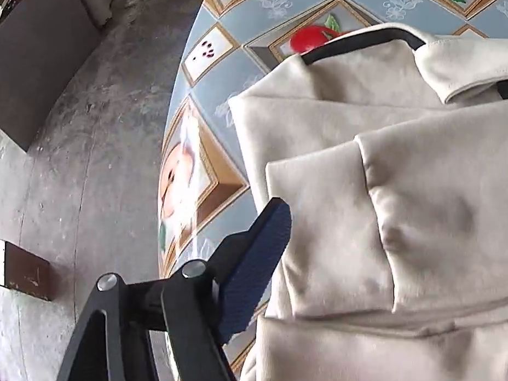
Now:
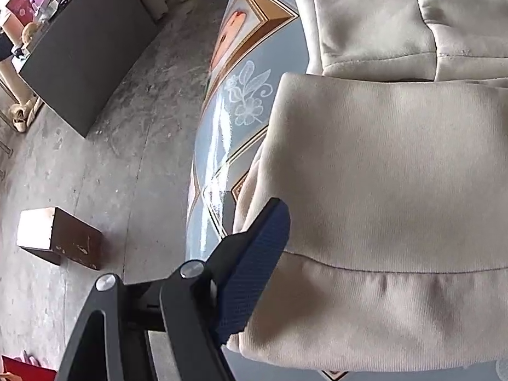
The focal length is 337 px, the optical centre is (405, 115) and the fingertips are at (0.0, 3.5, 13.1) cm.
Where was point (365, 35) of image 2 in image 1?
[327, 258]
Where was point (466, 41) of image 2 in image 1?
[422, 281]
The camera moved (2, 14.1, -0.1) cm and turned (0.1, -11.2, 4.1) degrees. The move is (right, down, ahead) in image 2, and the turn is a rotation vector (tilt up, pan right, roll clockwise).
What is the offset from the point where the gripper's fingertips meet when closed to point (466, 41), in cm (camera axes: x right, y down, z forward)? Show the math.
In image 1: (422, 281)
Lens distortion: too large to triangulate
Estimated depth ≈ 18.2 cm
Right of the camera = (x - centre x) · depth / focal length = (466 - 405) · 18.2 / 337 = 3.3 cm
Down from the camera = (y - centre y) · depth / focal length = (41 - 115) · 18.2 / 337 = -4.0 cm
Offset = (right, down, depth) - fingertips = (3.3, -4.0, 18.2) - (0.0, 3.5, 13.1) = (3.3, -7.5, 5.1) cm
Would the fingertips close on that exact spot? no
